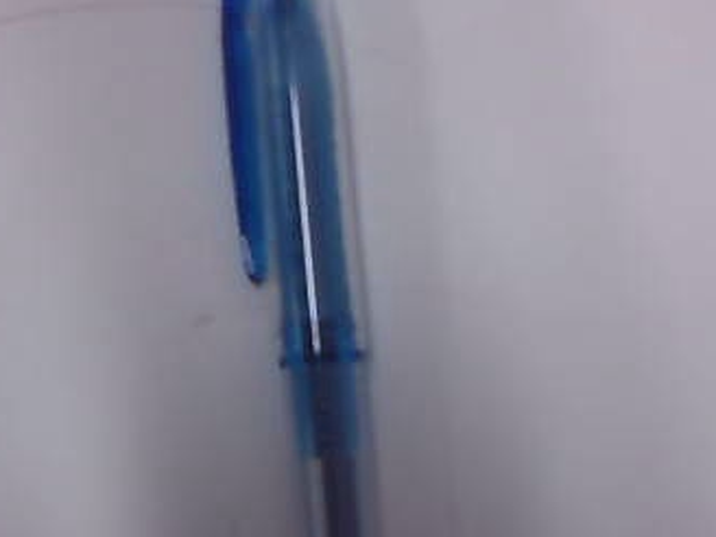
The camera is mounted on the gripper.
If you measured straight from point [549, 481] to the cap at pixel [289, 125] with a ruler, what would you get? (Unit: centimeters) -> 6 centimeters
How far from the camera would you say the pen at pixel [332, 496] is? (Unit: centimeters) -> 14 centimeters
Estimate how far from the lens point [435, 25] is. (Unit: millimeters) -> 158 millimeters
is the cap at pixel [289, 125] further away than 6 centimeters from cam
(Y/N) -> Y
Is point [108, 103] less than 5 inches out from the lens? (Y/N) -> N
